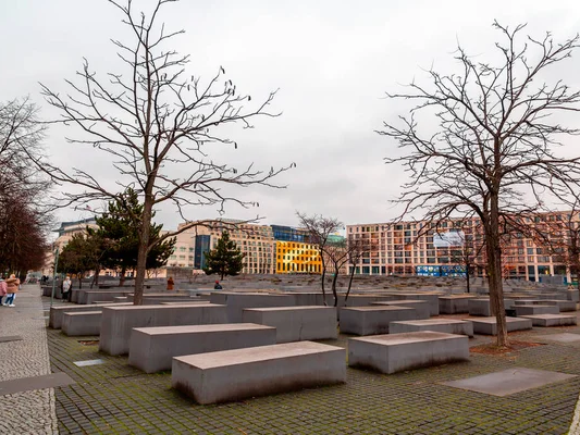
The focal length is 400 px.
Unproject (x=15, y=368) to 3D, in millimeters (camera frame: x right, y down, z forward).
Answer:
(-4896, 2695, 7213)

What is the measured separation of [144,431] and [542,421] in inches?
178

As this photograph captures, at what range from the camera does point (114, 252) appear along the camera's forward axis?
1354 inches

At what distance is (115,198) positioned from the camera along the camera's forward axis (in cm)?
979

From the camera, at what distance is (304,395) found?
220 inches

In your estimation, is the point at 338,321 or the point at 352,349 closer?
the point at 352,349

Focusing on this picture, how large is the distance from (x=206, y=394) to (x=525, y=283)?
66103mm

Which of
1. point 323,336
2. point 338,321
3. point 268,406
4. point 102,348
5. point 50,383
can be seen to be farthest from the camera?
point 338,321

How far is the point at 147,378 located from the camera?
649 centimetres

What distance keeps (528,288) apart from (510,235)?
122ft

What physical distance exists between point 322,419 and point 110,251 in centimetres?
3291

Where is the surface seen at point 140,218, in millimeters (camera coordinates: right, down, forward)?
(-3979, 18, 10718)

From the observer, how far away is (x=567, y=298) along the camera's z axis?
2872 centimetres

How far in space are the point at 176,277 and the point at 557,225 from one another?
66.3 m

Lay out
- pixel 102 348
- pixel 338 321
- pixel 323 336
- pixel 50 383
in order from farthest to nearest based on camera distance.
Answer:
pixel 338 321, pixel 323 336, pixel 102 348, pixel 50 383

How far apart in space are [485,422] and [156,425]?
374 centimetres

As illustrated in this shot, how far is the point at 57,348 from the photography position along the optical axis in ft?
30.7

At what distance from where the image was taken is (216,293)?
13.6m

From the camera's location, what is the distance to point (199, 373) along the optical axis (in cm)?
511

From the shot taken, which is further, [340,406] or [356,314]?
[356,314]

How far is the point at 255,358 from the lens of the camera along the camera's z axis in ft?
18.5

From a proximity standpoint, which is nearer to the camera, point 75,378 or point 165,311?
point 75,378

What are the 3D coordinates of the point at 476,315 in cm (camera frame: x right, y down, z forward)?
(883, 468, 1869)
